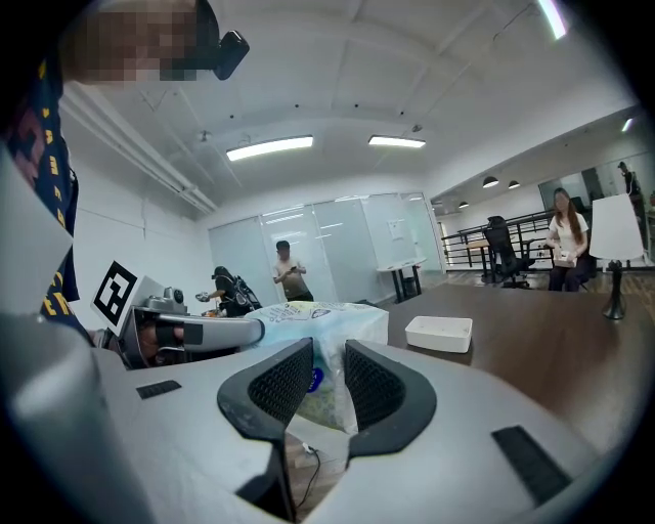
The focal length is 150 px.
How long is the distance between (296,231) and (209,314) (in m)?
2.035

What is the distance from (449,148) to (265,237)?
15.339ft

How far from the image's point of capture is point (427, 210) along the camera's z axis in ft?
12.151

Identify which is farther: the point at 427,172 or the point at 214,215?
the point at 427,172

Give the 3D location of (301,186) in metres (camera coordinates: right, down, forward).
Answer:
(-0.561, -1.559, 2.976)

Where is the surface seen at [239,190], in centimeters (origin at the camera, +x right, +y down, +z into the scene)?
(-178.7, -144.4, 271.1)

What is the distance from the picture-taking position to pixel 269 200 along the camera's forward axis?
9.316 ft

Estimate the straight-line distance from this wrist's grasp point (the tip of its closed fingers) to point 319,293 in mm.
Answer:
2941

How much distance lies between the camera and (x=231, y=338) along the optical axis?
12.5 centimetres

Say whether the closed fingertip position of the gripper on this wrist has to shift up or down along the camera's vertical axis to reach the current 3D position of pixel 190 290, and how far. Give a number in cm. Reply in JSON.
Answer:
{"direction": "down", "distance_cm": 39.7}

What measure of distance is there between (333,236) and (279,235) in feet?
3.431

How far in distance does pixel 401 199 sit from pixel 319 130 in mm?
2461

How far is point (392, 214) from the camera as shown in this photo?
3.421 m

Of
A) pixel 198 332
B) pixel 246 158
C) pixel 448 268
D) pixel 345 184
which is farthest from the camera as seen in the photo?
pixel 448 268

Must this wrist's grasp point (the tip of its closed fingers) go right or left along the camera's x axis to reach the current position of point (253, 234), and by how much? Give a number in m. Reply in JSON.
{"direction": "left", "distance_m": 1.428}

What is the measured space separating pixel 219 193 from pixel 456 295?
3.854 m

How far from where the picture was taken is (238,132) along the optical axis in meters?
1.831

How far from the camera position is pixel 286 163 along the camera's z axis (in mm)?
2902

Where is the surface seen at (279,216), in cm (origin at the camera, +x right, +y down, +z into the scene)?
(-94.9, -89.5, 287.2)

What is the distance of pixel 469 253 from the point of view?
296.9cm

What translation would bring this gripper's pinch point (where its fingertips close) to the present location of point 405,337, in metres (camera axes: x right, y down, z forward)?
(0.323, 0.254, 0.453)

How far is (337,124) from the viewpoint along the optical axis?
225.4 cm

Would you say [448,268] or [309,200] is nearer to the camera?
[309,200]

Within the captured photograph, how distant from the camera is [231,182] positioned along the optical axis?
2668 millimetres

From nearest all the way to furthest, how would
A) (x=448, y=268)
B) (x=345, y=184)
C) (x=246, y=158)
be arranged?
(x=246, y=158) → (x=345, y=184) → (x=448, y=268)

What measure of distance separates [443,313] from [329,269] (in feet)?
8.156
